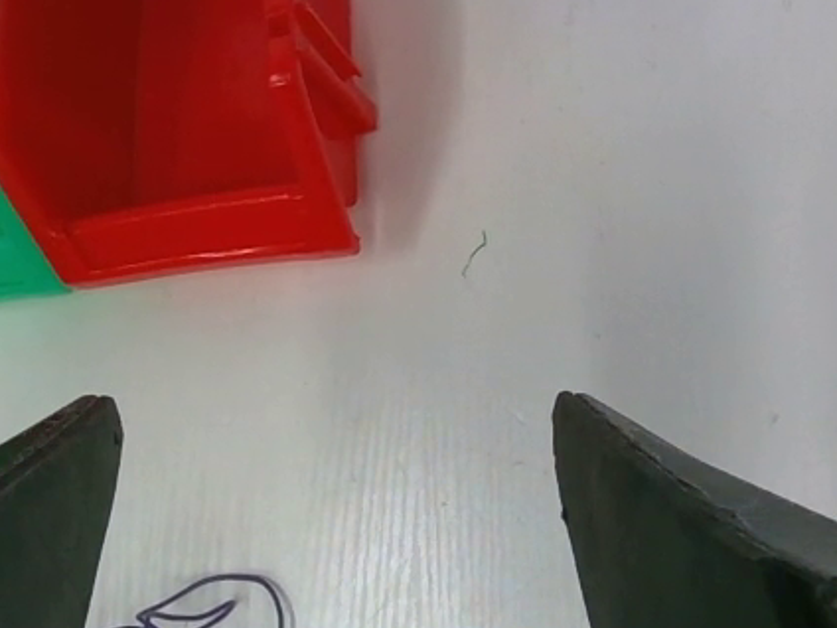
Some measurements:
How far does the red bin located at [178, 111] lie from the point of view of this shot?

Close to 35.6 centimetres.

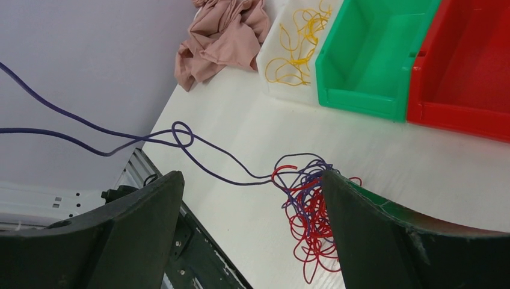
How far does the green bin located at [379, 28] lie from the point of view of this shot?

Close to 39.2 centimetres.

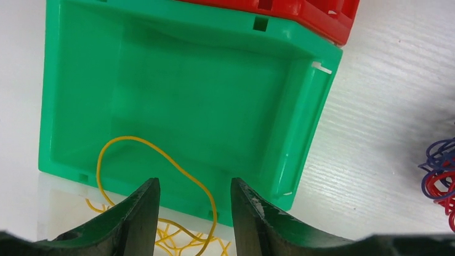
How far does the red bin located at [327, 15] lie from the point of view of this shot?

Close to 14.6 centimetres.

